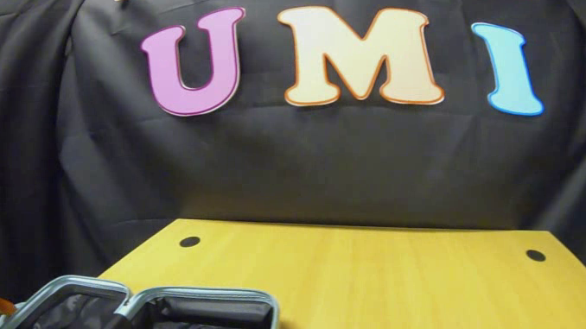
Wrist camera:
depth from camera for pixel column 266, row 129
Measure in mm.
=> 642
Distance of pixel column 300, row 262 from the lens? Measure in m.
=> 0.528
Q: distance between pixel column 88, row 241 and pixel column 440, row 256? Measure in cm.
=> 105.9
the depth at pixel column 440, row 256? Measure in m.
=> 0.510
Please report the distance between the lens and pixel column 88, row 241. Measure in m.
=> 0.726
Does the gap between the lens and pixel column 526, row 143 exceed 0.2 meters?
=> yes
